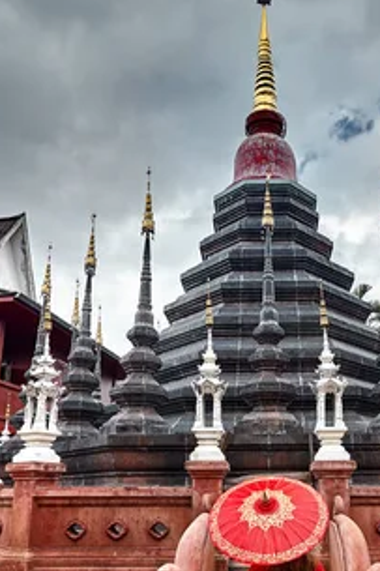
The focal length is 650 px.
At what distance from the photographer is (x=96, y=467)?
12.4m

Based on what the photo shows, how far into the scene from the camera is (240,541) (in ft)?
12.7

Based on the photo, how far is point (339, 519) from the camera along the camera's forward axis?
7.80 m

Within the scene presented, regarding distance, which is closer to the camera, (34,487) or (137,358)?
(34,487)

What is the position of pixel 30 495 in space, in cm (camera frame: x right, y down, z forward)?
(-224, 299, 918)

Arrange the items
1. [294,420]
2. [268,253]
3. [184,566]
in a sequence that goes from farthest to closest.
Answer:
[268,253] → [294,420] → [184,566]

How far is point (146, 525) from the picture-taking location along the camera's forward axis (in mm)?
9020

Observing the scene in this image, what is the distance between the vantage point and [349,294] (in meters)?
16.8

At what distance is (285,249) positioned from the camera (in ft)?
55.7

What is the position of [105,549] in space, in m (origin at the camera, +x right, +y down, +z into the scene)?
(-1.19, 3.74, 8.97)

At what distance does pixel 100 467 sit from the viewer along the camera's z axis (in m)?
12.3

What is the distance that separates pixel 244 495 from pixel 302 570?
669 mm

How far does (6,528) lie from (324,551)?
472 centimetres

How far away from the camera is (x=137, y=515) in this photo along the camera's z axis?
9071 millimetres

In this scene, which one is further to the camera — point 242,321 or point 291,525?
point 242,321

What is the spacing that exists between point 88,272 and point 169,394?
4.73 m

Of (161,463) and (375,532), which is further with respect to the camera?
(161,463)

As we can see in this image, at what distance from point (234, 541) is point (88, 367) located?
43.4 ft

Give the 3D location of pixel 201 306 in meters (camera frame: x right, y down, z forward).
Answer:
(0.31, 0.57, 16.86)

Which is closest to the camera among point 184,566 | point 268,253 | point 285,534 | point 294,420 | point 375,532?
point 285,534

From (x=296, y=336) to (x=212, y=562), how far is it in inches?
297

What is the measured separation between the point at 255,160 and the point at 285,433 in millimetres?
11052

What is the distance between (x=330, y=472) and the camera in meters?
8.63
